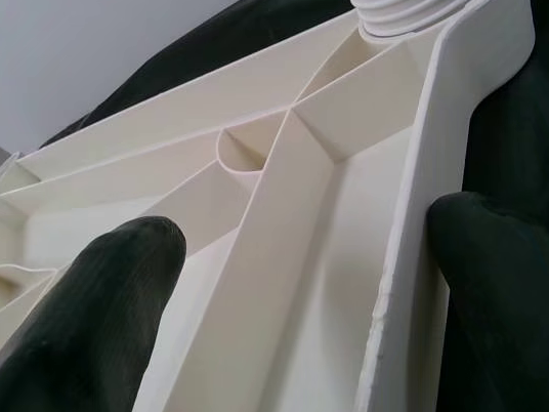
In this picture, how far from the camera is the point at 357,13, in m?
0.151 m.
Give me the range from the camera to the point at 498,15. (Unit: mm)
124 mm.
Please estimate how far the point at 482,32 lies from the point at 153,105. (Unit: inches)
7.8 in.
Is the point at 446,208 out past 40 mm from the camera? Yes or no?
Yes.
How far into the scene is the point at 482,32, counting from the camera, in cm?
12.4 cm.
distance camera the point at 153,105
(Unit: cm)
26.3 cm.
